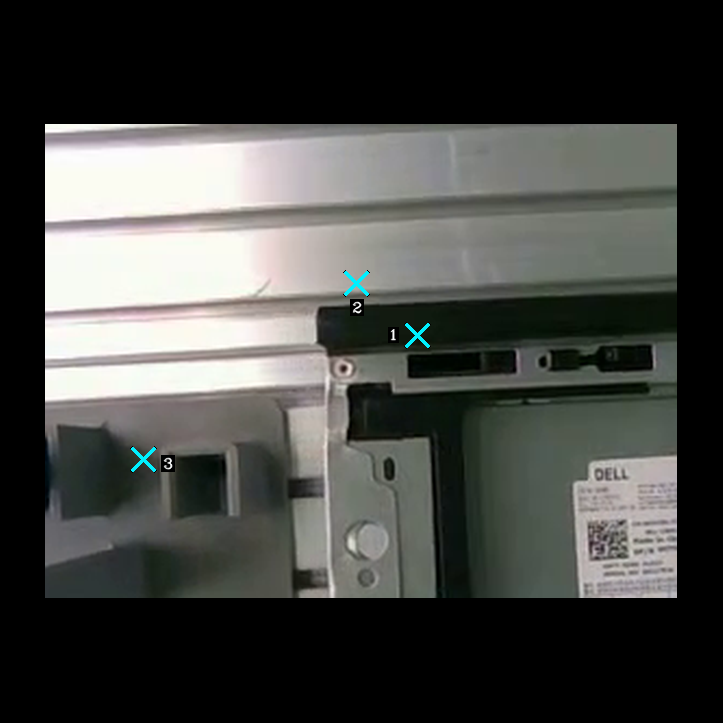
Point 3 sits 38.3 centimeters from the camera.
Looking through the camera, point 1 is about 21.0 centimeters away.
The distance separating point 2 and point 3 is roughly 11.9 centimeters.
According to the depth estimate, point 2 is 38.5 centimeters from the camera.
